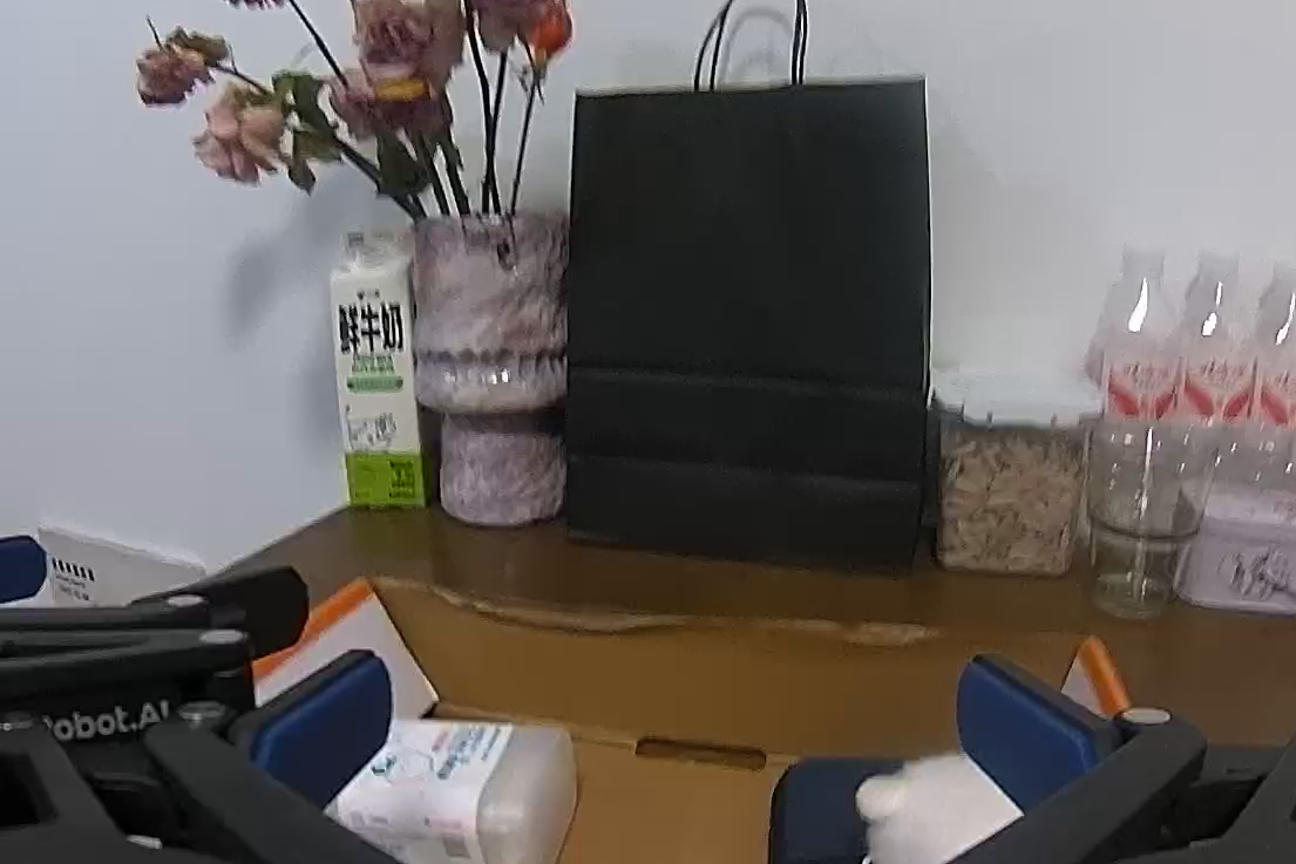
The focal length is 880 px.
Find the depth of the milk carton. Roughly 69.2 cm
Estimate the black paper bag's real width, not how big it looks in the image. Roughly 25.1 cm
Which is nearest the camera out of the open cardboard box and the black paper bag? The open cardboard box
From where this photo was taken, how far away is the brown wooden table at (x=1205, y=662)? Roughly 42.6 cm
